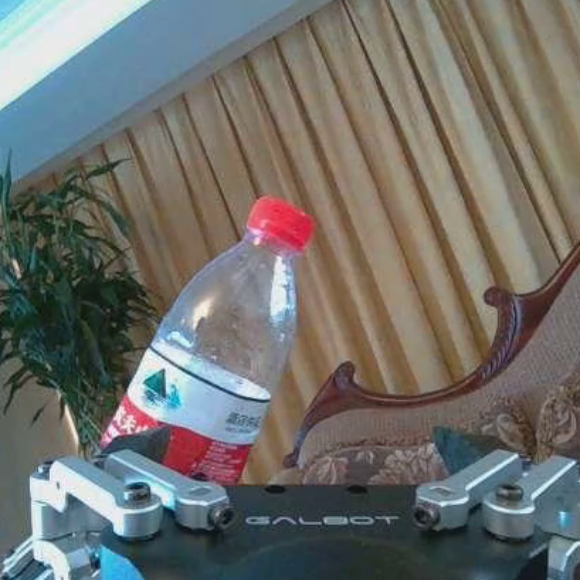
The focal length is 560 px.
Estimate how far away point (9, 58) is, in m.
2.066
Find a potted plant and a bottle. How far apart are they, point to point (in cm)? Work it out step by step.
Potted plant: at (60, 305), depth ≈ 216.9 cm
Bottle: at (212, 367), depth ≈ 25.2 cm
Offset in the image plane ≈ 81.6 cm
Depth offset = 216.9 − 25.2 = 191.7 cm
Total distance = √(offset in the image plane² + depth offset²) = √(81.6² + 191.7²) = 208.3 cm
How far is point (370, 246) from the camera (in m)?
2.407
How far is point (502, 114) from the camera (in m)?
2.166
